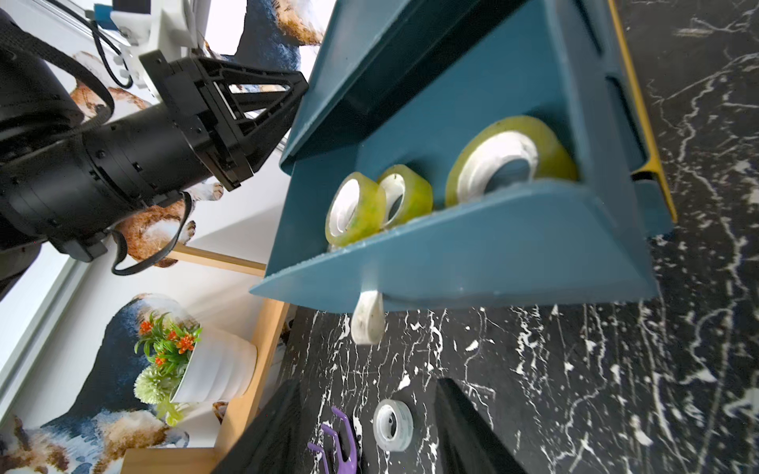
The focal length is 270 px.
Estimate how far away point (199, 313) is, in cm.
59.8
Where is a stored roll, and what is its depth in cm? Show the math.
Pixel: (518, 139)
Opposite edges: (452, 167), (561, 145)
Size in the image = sqrt((561 - 452)**2 + (167 - 145)**2) = 111 px
Actual size ~ 4.4 cm
Depth = focal length * actual size / size in the image = 270 * 4.4 / 111 = 10.7 cm
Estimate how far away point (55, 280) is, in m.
0.47
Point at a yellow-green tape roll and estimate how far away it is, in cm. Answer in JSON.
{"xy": [404, 186], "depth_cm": 15.5}
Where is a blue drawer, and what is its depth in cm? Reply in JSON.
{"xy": [494, 61], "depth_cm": 15.3}
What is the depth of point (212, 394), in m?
0.48
